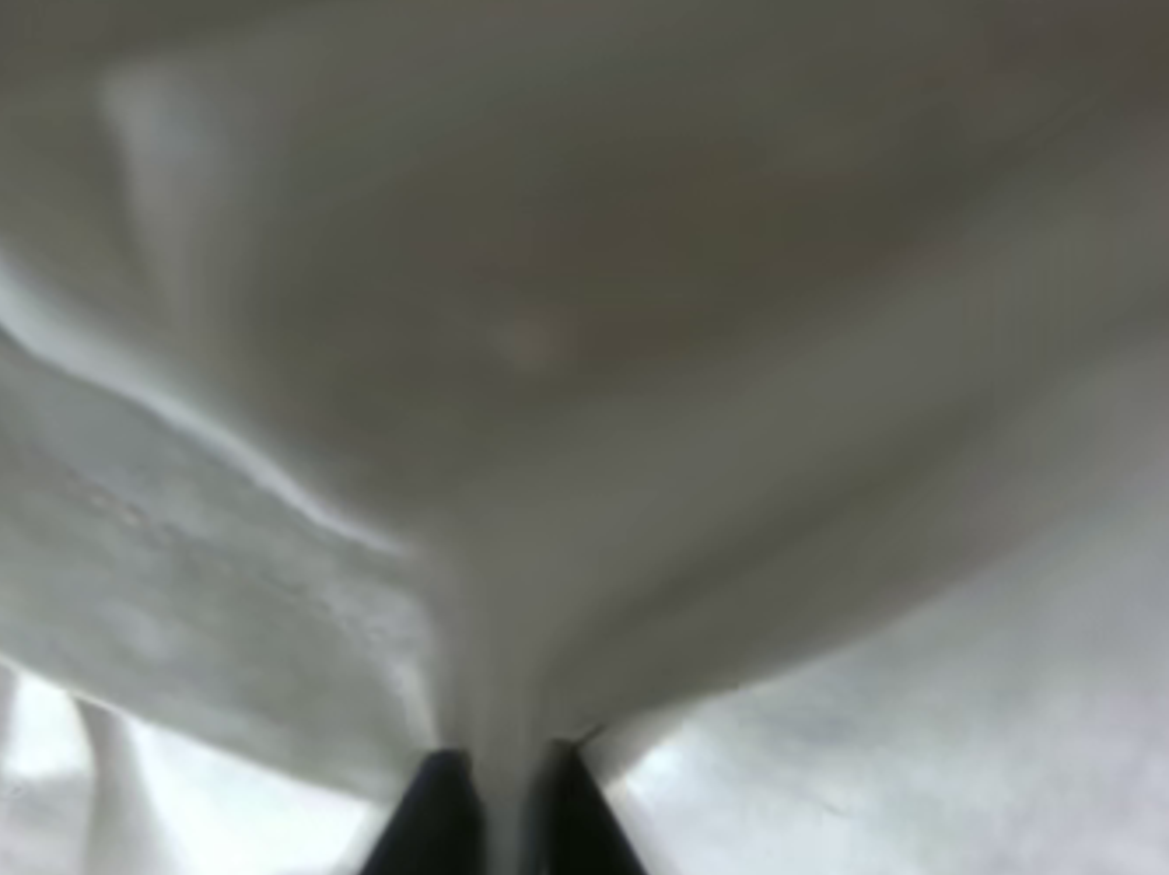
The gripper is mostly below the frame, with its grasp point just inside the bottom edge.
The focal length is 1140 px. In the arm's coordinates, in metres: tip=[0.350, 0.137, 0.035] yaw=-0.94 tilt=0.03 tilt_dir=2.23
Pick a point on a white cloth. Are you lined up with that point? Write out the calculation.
White cloth: at (379, 299)
Where the gripper would land: (512, 595)
Error right in the picture ≈ -0.014 m
Error up in the picture ≈ 0.034 m
Picture right, in the arm's axes = (cos(yaw), sin(yaw)) = (cos(-0.94), sin(-0.94)) = (0.590, -0.808)
Picture up, in the arm's axes = (-sin(yaw), cos(yaw)) = (0.808, 0.590)
Move = error right × picture right + error up × picture up = -0.014 × (0.590, -0.808) + 0.034 × (0.808, 0.590) = (0.019, 0.031) m
New position = tip + move = (0.350, 0.137) + (0.019, 0.031) = (0.369, 0.168) m
Length of the move = √(0.019² + 0.031²) = 0.036 m
Lined up (within 0.02 m)? 0.036 ≥ 0.02, so no
